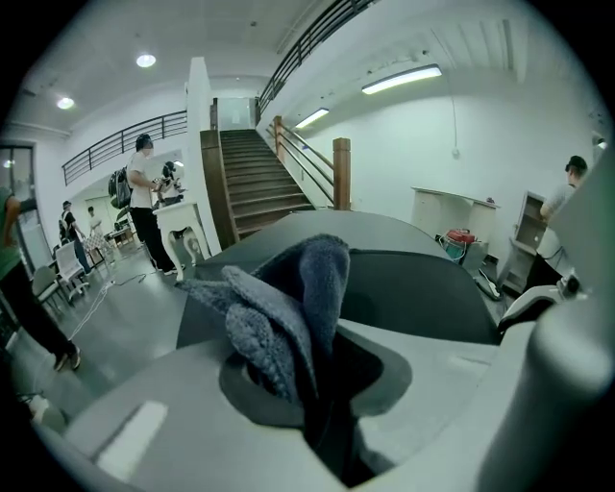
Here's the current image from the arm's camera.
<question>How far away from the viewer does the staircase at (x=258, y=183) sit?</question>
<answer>2.23 meters</answer>
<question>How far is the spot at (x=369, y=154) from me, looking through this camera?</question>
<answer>2.39 meters</answer>
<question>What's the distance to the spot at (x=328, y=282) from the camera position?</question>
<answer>0.07 meters</answer>
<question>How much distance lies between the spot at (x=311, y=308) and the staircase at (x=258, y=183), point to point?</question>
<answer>2.56 meters</answer>
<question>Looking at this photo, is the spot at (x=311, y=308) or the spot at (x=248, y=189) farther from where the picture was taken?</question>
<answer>the spot at (x=248, y=189)</answer>
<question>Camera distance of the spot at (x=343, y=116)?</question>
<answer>2.47 meters</answer>
